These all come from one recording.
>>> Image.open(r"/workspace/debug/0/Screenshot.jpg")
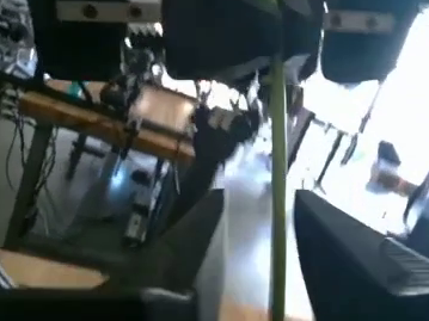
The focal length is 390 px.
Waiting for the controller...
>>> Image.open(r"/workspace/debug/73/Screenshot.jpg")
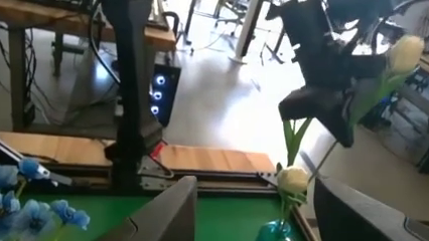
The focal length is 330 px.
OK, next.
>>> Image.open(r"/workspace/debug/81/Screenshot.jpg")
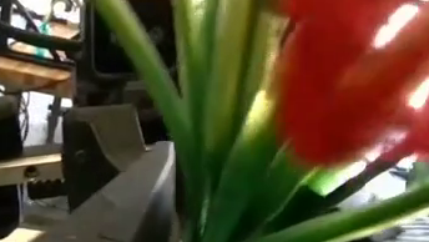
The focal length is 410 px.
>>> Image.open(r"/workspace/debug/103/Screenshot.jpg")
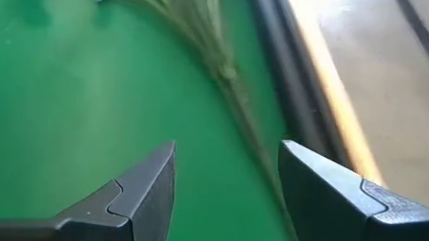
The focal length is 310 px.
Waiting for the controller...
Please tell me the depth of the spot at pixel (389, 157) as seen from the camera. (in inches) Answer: 43.4 inches
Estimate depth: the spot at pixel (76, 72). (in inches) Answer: 6.8 inches
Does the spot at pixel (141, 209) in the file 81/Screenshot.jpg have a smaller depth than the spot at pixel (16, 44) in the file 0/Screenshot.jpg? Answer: yes
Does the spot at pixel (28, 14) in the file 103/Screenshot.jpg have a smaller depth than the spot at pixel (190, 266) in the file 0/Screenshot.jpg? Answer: no
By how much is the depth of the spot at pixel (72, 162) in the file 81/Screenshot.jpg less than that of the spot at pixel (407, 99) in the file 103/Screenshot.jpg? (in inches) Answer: 41.8 inches
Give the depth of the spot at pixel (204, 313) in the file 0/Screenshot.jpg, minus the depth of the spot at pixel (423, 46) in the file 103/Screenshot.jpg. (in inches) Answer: -51.1 inches
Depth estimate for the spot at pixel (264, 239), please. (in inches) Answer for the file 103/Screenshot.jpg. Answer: 5.8 inches
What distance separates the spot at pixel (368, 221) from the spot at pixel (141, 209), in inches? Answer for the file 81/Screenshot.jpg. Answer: 1.5 inches
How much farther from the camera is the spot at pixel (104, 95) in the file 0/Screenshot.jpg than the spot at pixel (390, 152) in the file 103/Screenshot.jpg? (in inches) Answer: 16.4 inches
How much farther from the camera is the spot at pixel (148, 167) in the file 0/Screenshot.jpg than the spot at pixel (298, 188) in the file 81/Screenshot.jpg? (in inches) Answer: 103.6 inches
